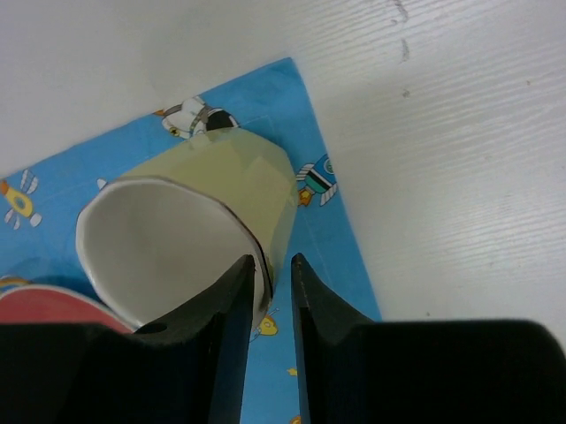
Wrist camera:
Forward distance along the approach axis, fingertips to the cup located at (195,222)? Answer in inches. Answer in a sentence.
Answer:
The approach depth from the fingertips to the cup located at (195,222) is about 1.4 in.
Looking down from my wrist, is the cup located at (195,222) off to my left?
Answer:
yes
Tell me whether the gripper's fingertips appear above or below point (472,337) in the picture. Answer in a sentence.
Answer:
In the picture, the gripper's fingertips are above point (472,337).
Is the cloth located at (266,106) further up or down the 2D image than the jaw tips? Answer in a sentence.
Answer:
The cloth located at (266,106) is further up in the 2D image.
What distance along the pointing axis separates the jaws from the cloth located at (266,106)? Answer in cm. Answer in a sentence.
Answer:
Projected onto the approach axis, the distance from the fingertips to the cloth located at (266,106) comes to 11.5 cm.
